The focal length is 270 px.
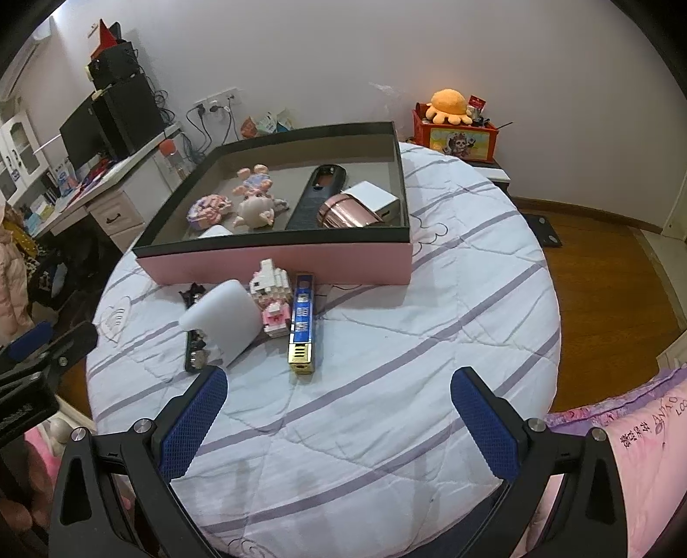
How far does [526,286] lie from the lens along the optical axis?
0.641 feet

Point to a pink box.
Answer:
(272, 261)

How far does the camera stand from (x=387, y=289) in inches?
8.45

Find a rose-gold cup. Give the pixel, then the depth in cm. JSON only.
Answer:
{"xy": [346, 212], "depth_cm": 21.5}

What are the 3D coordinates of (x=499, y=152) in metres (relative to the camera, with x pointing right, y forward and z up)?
(0.791, 1.086, 0.652)

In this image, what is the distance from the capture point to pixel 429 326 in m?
0.189

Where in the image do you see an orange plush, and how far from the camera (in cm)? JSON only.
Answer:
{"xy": [449, 106], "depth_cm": 80.9}

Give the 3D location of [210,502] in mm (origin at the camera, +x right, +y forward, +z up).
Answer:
(-90, 117, -151)

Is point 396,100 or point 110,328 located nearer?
point 110,328

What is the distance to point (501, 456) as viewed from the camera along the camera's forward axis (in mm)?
59

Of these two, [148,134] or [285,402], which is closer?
[285,402]

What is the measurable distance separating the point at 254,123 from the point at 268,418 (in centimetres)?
125.5

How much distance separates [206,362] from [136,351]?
9.8cm

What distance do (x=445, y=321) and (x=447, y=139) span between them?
37.96 inches

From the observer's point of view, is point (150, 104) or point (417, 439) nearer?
point (417, 439)

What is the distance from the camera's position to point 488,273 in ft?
0.689

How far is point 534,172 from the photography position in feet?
3.689

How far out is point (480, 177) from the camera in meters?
0.308

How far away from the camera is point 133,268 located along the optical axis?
11.35 inches

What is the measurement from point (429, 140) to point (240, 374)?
1.035 meters

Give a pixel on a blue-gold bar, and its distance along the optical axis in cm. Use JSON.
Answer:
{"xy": [302, 324], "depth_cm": 18.7}
